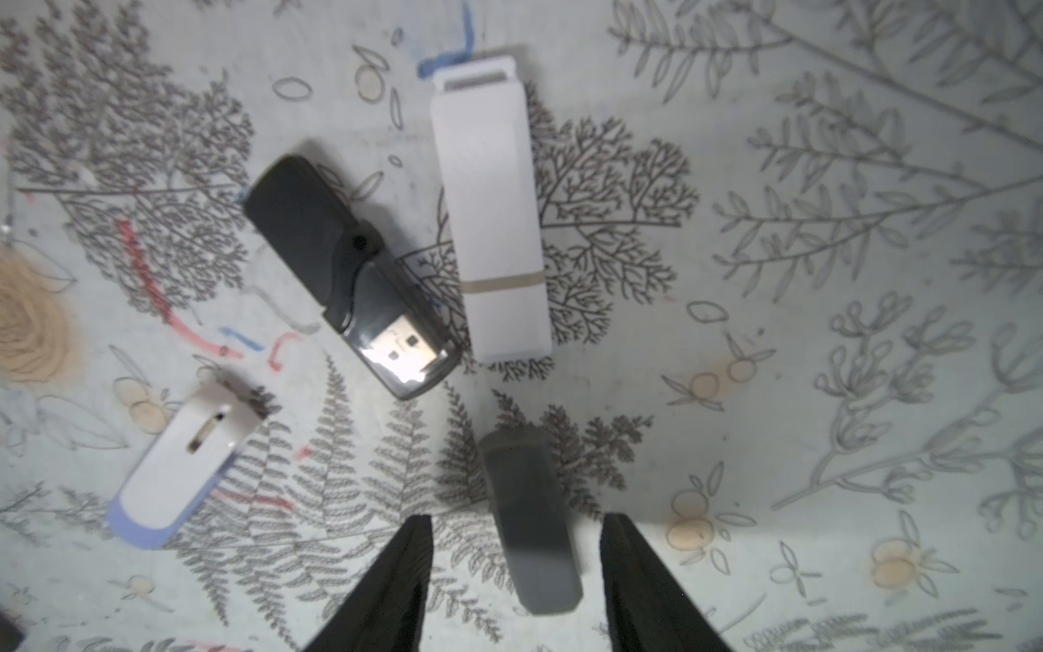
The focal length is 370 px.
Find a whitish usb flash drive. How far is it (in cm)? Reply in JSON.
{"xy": [479, 116], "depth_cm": 6.8}
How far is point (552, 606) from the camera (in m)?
0.10
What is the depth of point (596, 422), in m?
0.09
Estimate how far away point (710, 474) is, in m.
0.10
